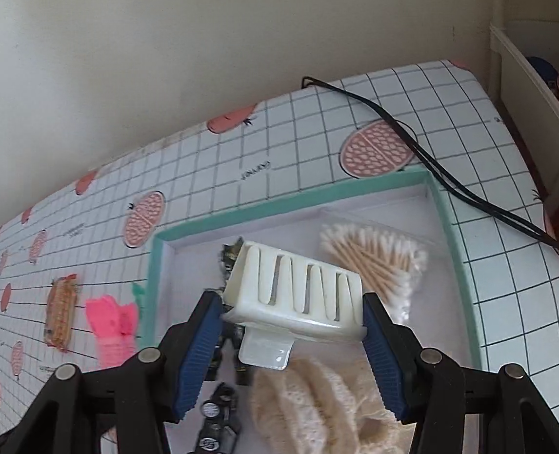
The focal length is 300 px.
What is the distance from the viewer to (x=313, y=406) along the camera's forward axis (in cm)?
13.0

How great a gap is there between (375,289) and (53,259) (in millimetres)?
464

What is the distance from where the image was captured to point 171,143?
0.36 m

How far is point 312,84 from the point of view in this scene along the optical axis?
0.31 metres

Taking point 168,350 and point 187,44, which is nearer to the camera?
point 168,350

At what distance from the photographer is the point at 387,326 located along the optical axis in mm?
89

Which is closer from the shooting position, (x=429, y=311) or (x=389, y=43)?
(x=429, y=311)

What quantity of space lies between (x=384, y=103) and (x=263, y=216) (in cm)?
15.9

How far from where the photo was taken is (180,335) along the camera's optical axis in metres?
0.09

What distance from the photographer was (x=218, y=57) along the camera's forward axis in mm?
343

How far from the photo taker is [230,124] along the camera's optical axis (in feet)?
1.06

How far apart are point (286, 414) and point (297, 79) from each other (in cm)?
38.0

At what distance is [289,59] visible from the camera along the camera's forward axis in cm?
34.5

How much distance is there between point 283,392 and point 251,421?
0.07 metres

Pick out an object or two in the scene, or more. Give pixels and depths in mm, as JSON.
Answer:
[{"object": "white holder", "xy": [296, 289], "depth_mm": 104}, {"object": "tray", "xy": [419, 297], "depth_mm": 172}]

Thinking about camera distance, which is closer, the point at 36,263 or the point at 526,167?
the point at 526,167

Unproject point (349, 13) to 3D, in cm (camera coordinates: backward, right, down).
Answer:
(-28.1, 8.1, -25.1)

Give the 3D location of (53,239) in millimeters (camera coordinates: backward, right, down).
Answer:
(-402, -381, 23)
